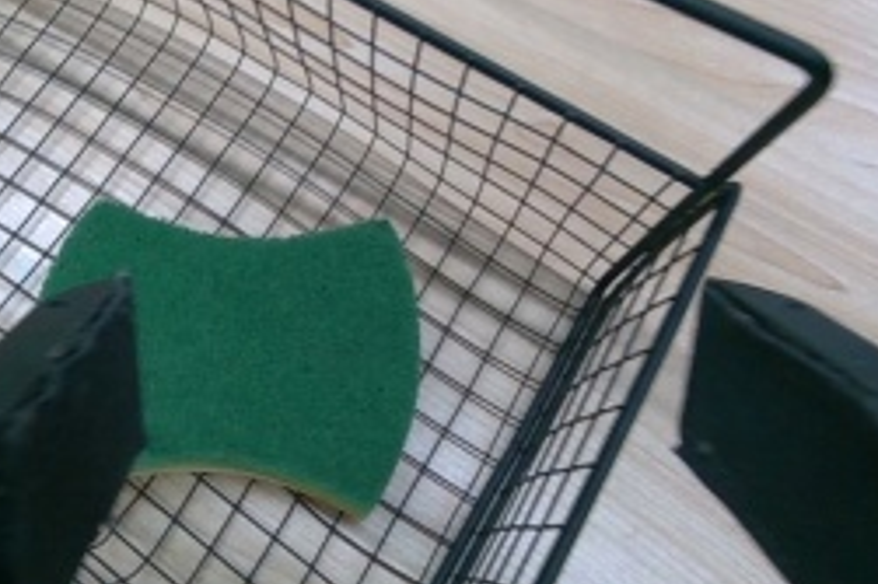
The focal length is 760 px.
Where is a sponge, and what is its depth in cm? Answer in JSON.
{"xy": [281, 361], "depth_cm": 19.0}
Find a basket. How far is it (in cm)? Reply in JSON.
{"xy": [145, 64], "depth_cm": 25.8}
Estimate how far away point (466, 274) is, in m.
0.23
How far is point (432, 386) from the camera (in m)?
0.22
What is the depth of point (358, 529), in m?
0.20
